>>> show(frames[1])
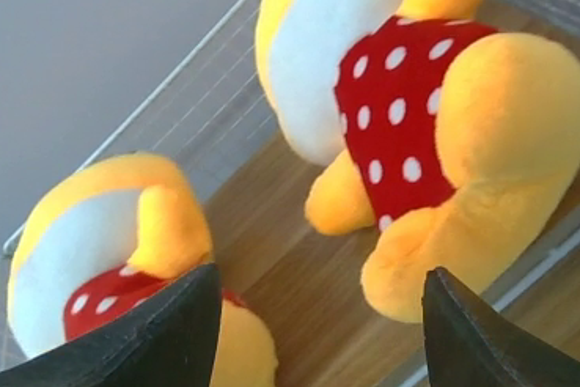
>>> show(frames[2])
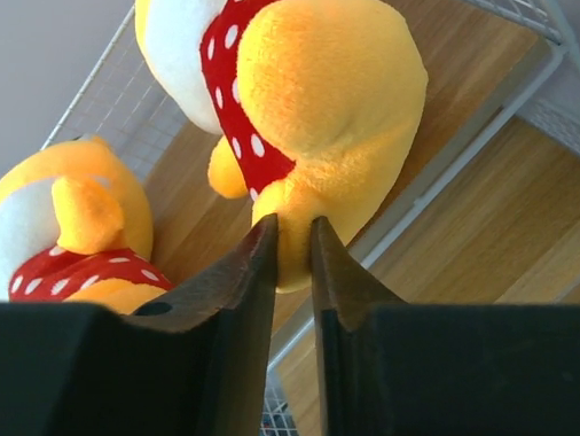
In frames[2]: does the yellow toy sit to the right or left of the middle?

Left.

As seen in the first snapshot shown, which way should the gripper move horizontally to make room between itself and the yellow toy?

Left.

